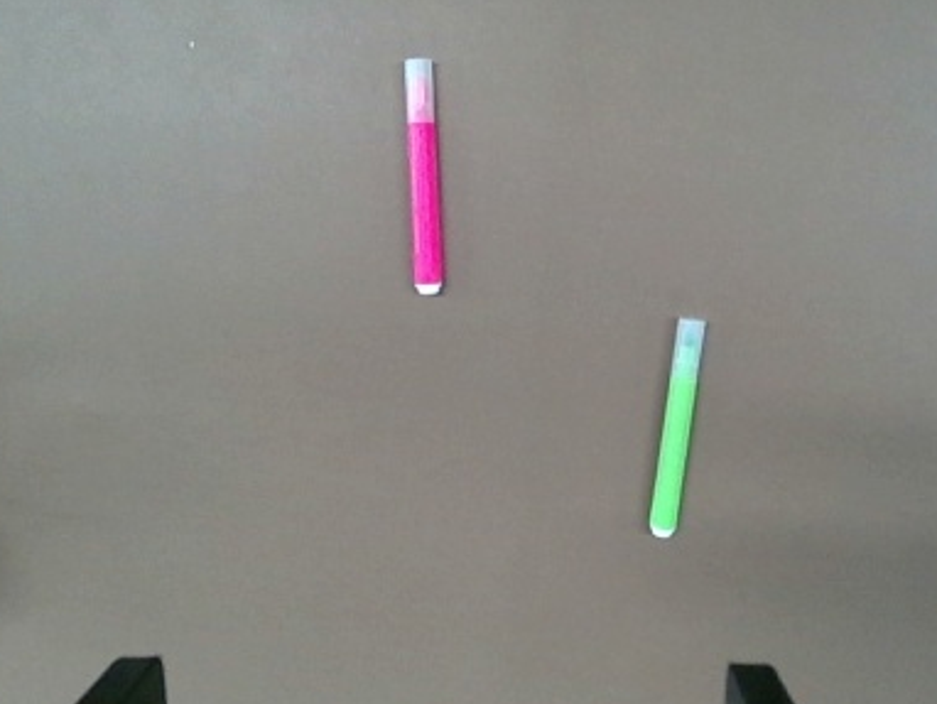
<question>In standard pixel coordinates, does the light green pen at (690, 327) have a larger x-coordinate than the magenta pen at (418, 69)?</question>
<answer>Yes</answer>
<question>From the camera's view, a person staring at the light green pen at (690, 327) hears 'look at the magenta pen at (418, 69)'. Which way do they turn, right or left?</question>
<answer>Left</answer>
